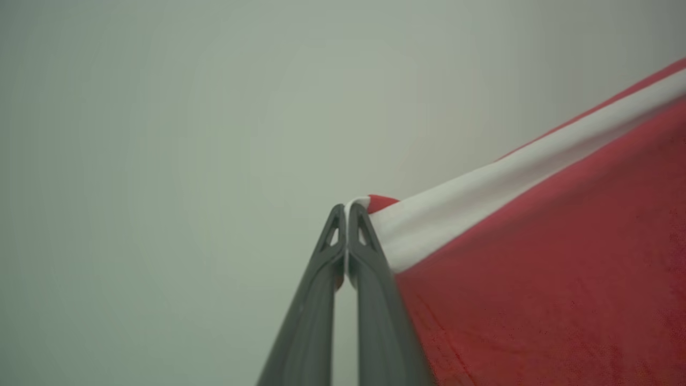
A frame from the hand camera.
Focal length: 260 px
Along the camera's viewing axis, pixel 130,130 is 0.330 metres out.
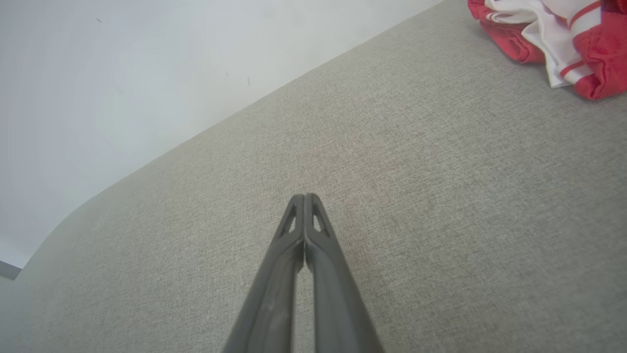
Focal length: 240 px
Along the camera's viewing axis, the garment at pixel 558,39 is 0.149 metres out.
